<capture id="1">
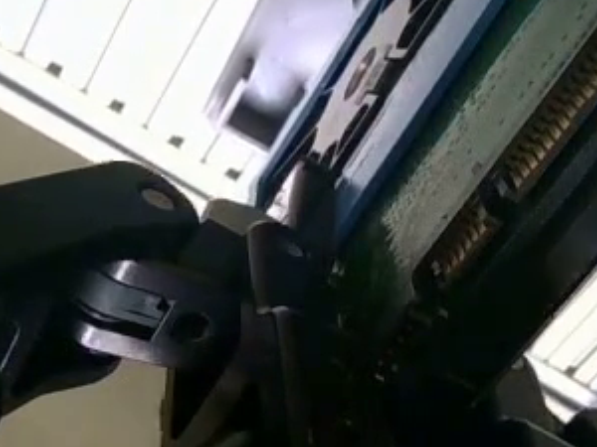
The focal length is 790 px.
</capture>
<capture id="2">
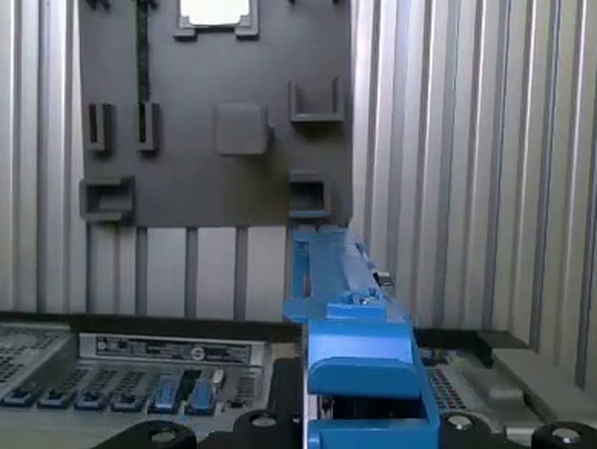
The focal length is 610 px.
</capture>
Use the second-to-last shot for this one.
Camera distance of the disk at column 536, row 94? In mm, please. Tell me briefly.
Around 102 mm.
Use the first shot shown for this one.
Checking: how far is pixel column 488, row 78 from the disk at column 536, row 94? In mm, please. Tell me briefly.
Close to 15 mm.
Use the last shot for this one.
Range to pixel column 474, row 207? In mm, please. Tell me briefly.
Close to 476 mm.
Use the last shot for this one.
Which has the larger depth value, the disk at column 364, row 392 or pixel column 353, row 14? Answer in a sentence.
Pixel column 353, row 14 is more distant.
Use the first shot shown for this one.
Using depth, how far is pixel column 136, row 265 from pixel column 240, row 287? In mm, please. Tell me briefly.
Somewhere around 17 mm.
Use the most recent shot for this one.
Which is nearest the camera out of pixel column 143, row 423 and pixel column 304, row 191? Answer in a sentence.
Pixel column 143, row 423 is closer.
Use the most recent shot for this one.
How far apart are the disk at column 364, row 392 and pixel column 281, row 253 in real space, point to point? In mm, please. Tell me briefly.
approx 363 mm
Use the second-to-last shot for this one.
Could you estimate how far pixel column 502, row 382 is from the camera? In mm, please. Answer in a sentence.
It's 117 mm away.
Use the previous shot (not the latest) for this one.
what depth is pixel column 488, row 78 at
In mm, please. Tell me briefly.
Maybe 116 mm.
